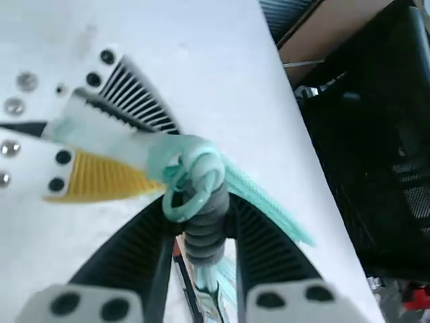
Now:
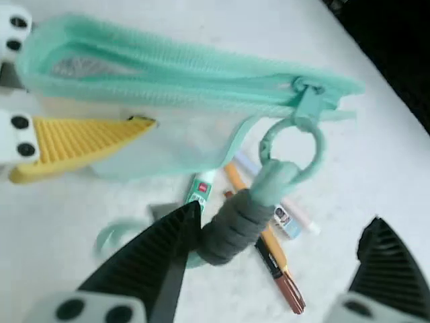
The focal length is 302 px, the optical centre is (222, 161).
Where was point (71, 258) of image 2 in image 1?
[21, 269]
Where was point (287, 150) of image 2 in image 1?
hidden
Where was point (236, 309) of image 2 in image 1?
out of view
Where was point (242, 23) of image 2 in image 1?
[245, 107]
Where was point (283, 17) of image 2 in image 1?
[279, 115]
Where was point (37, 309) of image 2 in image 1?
on the gripper
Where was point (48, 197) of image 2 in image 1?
[22, 201]
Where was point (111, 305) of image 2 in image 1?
on the gripper
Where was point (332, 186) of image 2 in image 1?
hidden
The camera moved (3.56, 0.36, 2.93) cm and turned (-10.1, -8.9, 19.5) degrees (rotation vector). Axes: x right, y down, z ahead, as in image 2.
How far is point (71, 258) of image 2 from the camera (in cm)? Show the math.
In image 1: (21, 269)
Lens distortion: small
Without the rotation = (21, 269) rotated by (10.1, 8.9, -19.5) degrees = (123, 252)
Shift in x = 123 - 71 = 52 px
Pixels from centre = 123 - 222 = -99 px
Depth = (focal length * move right - pixels from centre * move ahead) / shift = (302 * 3.56 - (-99) * 2.93) / 52 = (1075.12 - (-290.07)) / 52 = 1365.19 / 52 = 26.3 cm
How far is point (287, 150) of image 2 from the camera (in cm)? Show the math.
In image 1: hidden, so can't triangulate
Depth by eye: about 36.5 cm
